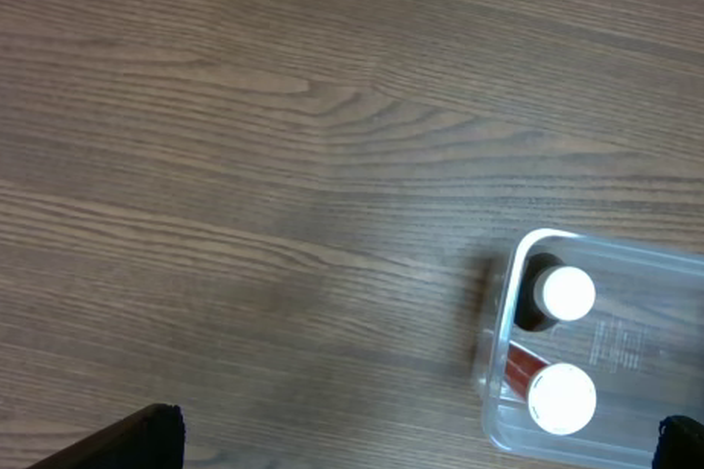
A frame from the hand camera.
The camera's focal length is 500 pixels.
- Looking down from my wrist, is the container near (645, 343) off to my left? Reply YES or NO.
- NO.
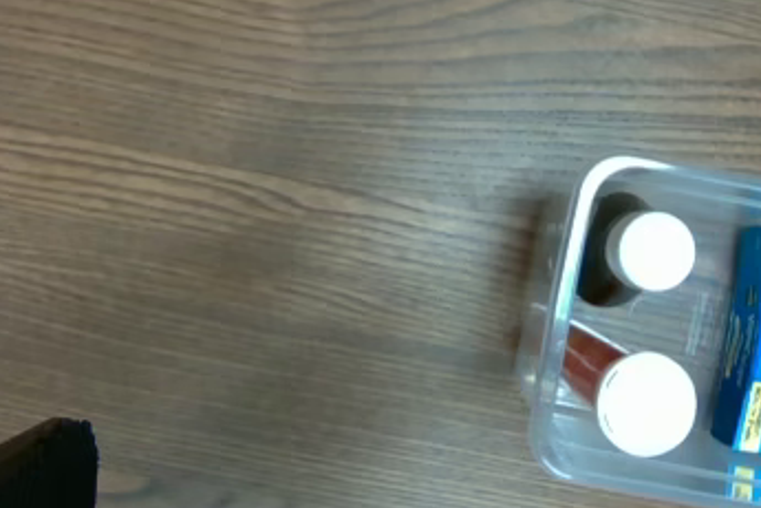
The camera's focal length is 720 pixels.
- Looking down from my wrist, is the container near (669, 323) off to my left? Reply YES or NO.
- NO.
